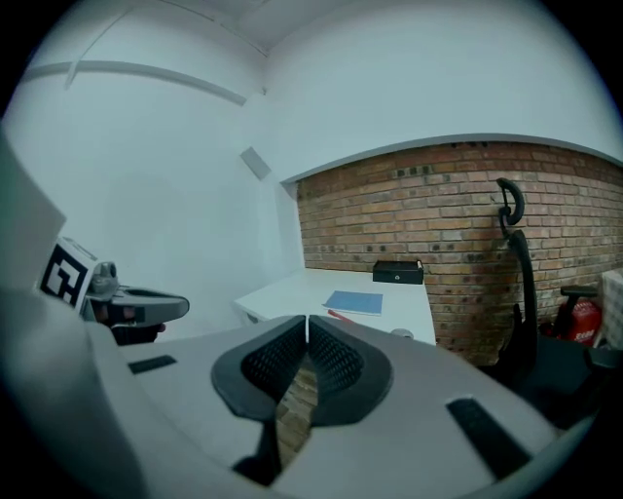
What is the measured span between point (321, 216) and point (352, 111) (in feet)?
2.200

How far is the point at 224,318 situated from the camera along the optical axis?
0.771m

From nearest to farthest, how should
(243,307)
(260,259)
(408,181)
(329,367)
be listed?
(329,367) < (243,307) < (408,181) < (260,259)

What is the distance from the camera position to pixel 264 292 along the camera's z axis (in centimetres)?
73.5

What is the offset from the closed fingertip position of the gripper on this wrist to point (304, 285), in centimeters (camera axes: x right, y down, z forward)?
(-2.9, 16.9, 68.4)

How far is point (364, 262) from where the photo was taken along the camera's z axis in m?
0.869

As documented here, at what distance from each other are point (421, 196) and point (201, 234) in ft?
3.918

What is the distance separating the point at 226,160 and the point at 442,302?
1554mm

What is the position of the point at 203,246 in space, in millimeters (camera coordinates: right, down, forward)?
(-591, 8, 713)

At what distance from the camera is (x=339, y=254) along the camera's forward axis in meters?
0.965

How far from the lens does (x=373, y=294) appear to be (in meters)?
0.571

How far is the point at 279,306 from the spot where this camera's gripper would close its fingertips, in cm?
52.3

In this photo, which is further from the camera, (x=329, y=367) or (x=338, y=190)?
(x=338, y=190)

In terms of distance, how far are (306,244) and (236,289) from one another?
23.03 inches

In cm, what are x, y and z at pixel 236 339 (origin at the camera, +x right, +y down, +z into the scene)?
(-3.7, 4.7, 6.1)

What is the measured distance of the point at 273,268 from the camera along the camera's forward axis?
103.1 centimetres

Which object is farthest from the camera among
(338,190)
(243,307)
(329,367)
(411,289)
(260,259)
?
(260,259)

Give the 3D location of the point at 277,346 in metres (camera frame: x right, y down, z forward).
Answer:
(-0.018, 0.056, 0.070)

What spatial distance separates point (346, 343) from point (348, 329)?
1.4 centimetres

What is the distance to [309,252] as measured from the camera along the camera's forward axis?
1104 mm

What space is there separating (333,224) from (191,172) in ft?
3.013

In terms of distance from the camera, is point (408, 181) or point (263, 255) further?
point (263, 255)

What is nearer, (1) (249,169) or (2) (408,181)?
(2) (408,181)

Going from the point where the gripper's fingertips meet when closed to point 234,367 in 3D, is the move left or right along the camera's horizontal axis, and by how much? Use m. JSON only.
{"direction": "left", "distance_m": 0.022}

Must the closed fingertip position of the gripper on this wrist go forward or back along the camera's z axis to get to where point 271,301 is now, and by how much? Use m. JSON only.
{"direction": "forward", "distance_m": 0.518}

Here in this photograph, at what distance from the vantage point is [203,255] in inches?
28.01

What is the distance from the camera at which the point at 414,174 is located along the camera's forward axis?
64.9cm
